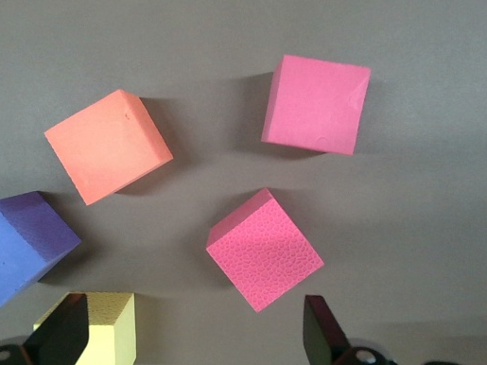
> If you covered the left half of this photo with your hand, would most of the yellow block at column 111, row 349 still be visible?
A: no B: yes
A: no
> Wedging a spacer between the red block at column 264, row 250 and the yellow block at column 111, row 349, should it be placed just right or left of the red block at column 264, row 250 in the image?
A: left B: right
A: left
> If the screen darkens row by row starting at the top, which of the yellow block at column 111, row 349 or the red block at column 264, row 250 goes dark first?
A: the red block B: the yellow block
A: the red block
